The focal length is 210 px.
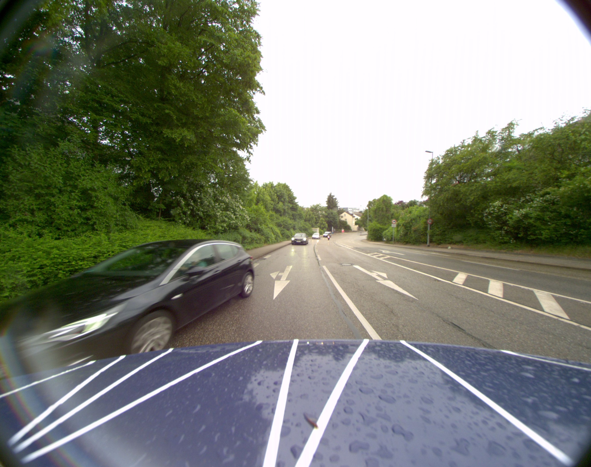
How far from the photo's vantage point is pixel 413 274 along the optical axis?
26.8ft

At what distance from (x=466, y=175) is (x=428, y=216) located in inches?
201

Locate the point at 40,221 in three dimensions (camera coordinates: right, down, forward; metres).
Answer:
(-6.37, -0.36, 5.16)

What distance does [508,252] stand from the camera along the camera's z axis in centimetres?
1424

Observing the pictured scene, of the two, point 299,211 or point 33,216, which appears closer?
point 33,216

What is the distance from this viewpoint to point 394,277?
25.5 feet

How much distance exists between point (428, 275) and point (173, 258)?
859 cm

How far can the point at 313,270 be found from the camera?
934 centimetres

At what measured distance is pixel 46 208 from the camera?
5215mm

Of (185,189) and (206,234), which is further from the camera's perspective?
(206,234)

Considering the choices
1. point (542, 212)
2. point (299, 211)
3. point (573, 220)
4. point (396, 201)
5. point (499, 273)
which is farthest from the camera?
point (299, 211)

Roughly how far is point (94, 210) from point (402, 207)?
5825 cm

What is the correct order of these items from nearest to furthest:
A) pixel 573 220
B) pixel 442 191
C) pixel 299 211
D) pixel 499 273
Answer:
pixel 499 273, pixel 573 220, pixel 442 191, pixel 299 211

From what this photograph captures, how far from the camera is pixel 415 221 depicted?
85.7 ft

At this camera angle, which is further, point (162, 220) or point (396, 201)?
point (396, 201)

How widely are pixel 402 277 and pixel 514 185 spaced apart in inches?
480

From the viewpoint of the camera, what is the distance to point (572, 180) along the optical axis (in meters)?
11.0

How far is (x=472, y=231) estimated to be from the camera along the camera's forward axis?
1816 cm

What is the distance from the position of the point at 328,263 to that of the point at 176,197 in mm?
9236

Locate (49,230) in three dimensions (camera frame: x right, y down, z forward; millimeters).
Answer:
(-6191, -133, 5207)

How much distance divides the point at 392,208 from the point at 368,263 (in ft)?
131

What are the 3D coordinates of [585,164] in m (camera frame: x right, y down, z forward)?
(15.83, -3.91, 11.38)

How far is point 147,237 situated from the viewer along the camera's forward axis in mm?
7566
